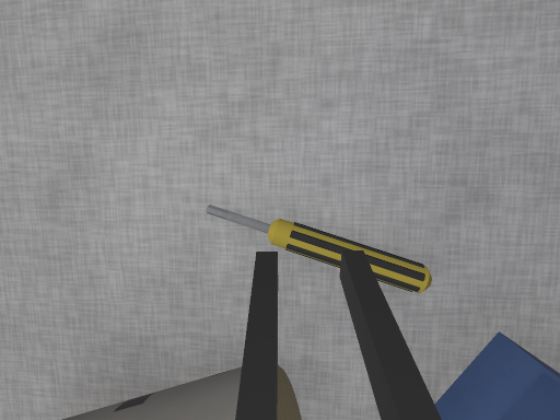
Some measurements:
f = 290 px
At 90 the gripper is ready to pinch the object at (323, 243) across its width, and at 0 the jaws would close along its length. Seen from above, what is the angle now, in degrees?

19

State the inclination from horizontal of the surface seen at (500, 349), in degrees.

90

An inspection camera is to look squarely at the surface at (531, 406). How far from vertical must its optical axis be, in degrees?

0

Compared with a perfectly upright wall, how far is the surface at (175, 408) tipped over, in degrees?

15

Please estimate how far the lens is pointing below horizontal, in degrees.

82

